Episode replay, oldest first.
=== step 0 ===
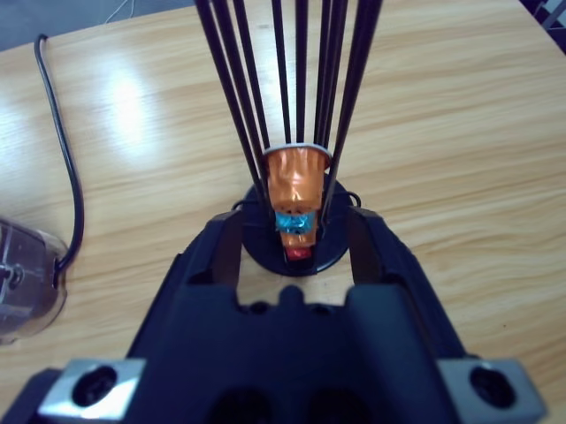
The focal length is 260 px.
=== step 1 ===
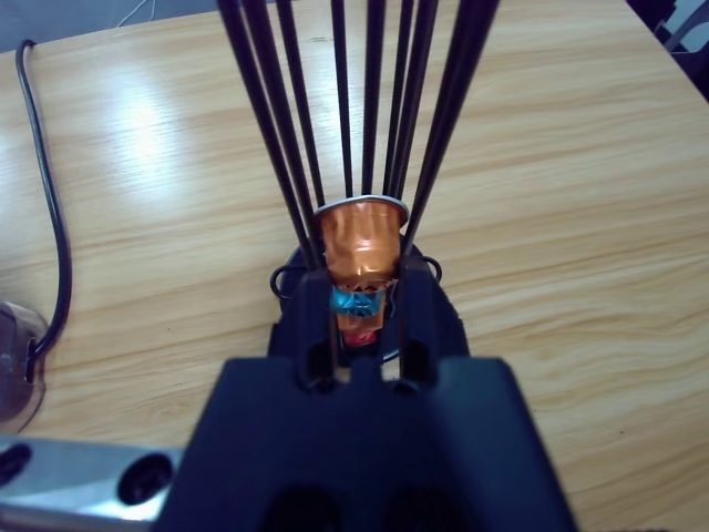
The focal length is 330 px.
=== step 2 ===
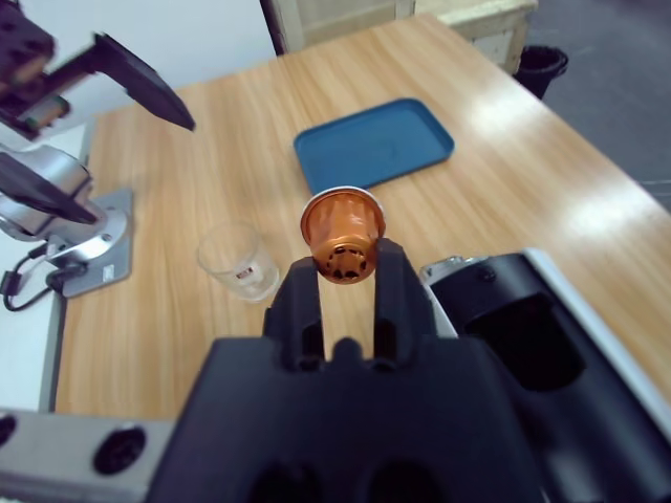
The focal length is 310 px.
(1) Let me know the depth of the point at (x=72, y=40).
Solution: 0.578 m
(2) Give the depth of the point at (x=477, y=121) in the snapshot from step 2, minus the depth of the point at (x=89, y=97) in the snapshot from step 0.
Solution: 0.193 m
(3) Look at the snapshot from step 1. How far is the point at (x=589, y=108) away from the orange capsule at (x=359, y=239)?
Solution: 0.340 m
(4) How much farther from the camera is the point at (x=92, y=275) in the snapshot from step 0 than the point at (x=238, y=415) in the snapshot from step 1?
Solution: 0.189 m
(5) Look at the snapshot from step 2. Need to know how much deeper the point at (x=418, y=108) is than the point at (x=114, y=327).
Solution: 0.128 m
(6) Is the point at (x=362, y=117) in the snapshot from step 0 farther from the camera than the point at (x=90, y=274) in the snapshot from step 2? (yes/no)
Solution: no
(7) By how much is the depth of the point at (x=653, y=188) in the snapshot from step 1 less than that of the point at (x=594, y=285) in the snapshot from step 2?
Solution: 0.073 m
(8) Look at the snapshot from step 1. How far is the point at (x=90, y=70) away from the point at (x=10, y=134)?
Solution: 0.097 m
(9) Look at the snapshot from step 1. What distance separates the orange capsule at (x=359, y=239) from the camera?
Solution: 0.100 m
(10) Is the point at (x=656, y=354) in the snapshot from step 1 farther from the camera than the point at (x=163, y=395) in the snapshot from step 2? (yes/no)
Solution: no
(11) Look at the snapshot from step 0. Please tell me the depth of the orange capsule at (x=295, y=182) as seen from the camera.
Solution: 0.116 m
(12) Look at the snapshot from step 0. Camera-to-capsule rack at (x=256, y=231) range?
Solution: 0.240 m
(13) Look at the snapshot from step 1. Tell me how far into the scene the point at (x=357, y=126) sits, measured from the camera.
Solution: 0.294 m
